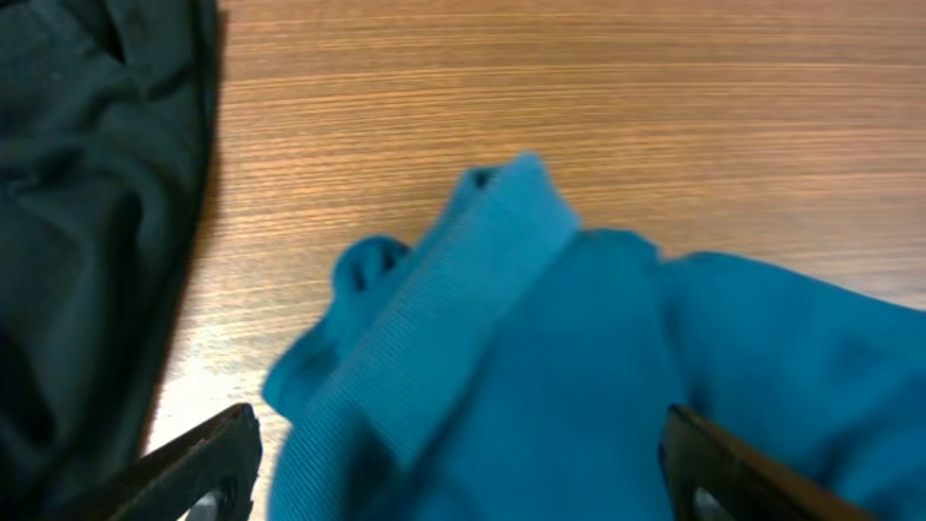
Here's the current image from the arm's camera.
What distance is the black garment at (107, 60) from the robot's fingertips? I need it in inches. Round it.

8 inches

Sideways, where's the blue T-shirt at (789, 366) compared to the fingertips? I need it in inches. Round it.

5 inches to the right

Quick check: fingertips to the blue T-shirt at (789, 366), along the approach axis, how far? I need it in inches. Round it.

3 inches

